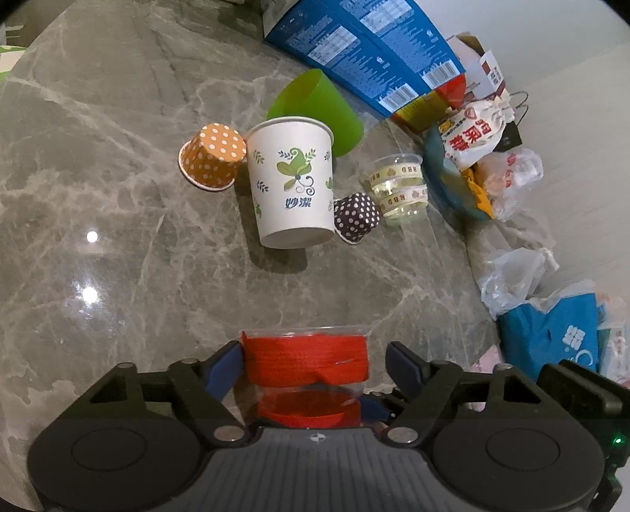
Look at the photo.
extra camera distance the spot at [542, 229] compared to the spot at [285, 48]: 22.3 centimeters.
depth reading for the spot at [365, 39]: 34.0 centimeters.
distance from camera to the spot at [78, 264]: 12.0 centimeters.
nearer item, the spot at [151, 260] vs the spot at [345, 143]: The spot at [151, 260].
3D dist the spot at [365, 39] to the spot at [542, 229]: 60.1 centimeters.
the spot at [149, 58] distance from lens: 18.3 centimeters.
